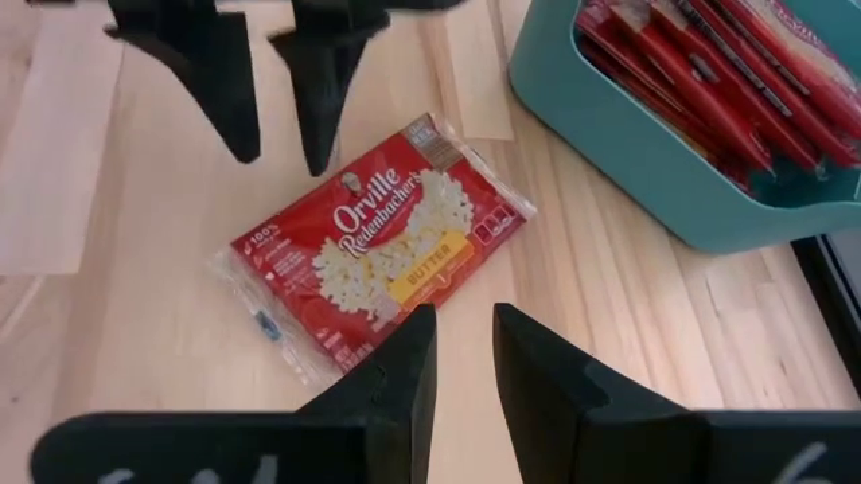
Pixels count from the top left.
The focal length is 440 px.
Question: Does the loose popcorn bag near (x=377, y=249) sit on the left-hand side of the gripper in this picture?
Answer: yes

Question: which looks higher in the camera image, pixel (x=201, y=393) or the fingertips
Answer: the fingertips

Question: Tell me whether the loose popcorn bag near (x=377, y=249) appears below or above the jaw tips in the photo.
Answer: above

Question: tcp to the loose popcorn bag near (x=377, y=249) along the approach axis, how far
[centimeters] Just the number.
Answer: 16

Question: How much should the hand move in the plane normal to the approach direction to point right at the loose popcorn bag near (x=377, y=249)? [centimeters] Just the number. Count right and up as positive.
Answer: [-4, -4]

